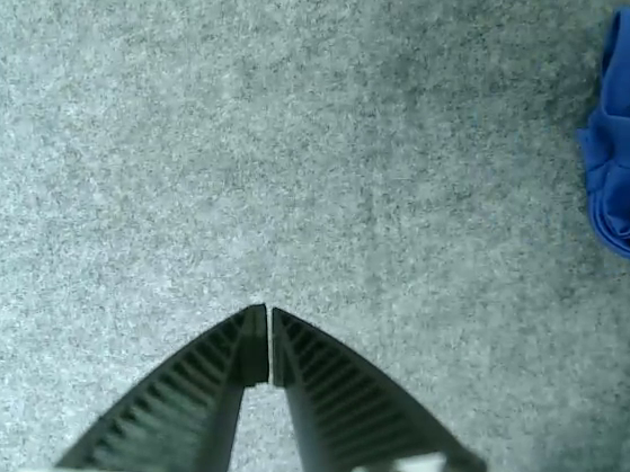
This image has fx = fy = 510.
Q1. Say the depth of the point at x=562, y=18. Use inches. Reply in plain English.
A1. Along the camera's viewing axis, the point at x=562, y=18 is 8.6 in out.

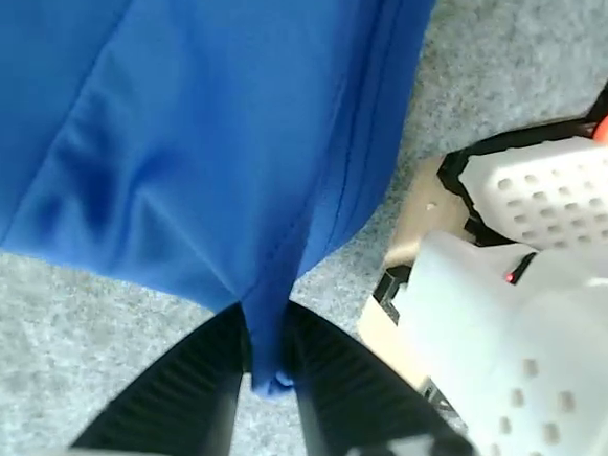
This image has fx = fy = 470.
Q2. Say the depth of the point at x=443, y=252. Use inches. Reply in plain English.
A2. Along the camera's viewing axis, the point at x=443, y=252 is 6.4 in out.

